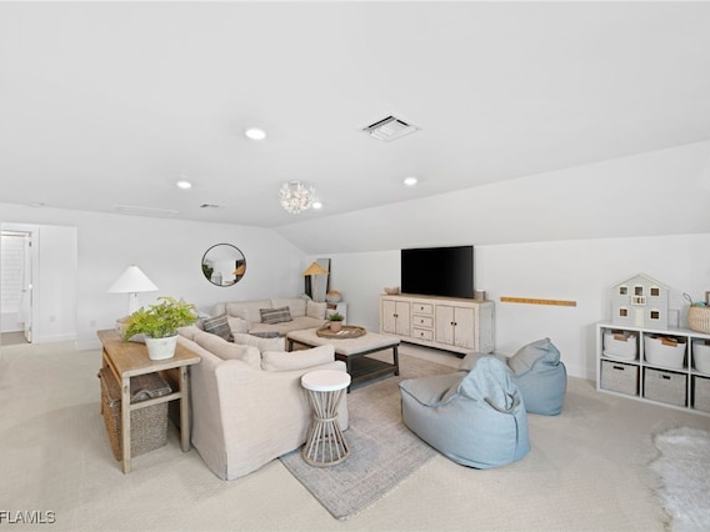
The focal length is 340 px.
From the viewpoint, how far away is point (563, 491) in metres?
2.04

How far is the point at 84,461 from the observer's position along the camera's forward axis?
8.27ft

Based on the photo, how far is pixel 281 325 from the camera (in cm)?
592

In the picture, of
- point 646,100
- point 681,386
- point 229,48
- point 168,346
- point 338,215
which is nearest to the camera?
point 229,48

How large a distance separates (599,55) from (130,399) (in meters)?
3.45

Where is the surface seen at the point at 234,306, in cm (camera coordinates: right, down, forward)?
(-217, 74, 623)

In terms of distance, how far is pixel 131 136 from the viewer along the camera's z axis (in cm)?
266

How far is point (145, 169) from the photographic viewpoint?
351 cm

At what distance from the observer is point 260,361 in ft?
8.44

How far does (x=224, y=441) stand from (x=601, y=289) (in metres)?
4.26

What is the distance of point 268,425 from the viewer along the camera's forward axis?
2.42m

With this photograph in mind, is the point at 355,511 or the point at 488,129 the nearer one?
the point at 355,511

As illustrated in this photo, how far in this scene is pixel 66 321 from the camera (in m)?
6.83

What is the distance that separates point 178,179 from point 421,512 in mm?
3854

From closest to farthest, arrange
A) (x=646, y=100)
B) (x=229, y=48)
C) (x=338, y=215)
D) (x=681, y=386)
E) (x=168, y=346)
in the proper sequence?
(x=229, y=48), (x=646, y=100), (x=168, y=346), (x=681, y=386), (x=338, y=215)

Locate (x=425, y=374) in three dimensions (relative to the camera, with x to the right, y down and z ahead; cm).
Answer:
(92, 139, 431)

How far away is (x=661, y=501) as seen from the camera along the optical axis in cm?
192

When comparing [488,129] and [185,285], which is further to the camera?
[185,285]

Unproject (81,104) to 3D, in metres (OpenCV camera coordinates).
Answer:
(-1.67, -0.99, 2.14)

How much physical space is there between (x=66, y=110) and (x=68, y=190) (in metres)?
2.76

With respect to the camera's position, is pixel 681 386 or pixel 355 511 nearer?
pixel 355 511

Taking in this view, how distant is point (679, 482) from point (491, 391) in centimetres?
122

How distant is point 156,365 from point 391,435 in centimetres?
185
